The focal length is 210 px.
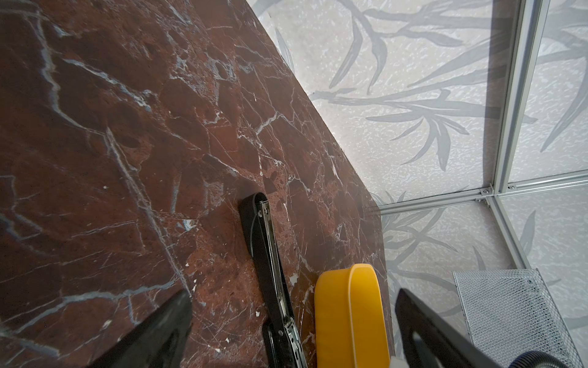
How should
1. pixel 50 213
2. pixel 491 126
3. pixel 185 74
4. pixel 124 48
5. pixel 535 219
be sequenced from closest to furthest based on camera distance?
pixel 50 213 < pixel 124 48 < pixel 185 74 < pixel 491 126 < pixel 535 219

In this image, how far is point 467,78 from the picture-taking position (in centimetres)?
45.5

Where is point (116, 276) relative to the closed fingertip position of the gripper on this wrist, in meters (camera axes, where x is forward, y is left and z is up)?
(0.047, 0.120, -0.009)

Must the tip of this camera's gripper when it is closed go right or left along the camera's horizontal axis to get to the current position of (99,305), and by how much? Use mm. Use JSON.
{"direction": "left", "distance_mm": 123}

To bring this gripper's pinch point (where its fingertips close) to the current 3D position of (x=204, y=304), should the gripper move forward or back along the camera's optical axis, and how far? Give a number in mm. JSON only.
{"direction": "forward", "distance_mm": 91}

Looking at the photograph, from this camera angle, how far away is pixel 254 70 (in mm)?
328

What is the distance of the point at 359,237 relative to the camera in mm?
572

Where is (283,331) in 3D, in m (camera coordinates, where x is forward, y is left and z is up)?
(0.224, 0.011, -0.150)

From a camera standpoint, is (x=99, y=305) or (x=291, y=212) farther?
(x=291, y=212)

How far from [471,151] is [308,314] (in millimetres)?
656

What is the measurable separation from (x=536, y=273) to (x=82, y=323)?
0.902 metres

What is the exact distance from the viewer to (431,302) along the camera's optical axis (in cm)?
68.8

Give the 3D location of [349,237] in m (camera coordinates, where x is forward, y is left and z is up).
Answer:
(0.509, -0.138, -0.124)

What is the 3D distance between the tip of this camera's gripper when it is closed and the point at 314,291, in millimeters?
262

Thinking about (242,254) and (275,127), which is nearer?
(242,254)

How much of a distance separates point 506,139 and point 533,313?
0.437 meters

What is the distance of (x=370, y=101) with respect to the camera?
0.524 m

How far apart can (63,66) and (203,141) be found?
106 millimetres

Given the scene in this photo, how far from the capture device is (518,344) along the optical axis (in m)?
0.550

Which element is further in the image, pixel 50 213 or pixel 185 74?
pixel 185 74

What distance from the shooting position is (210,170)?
0.221 m

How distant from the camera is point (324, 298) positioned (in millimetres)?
310

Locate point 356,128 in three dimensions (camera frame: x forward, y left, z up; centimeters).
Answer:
(59.3, -18.1, 14.8)

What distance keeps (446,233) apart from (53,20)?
99.1cm

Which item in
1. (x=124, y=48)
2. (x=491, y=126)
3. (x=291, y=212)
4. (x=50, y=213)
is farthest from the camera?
(x=491, y=126)

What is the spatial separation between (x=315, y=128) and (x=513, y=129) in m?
0.476

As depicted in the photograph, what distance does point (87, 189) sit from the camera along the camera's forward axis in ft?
0.453
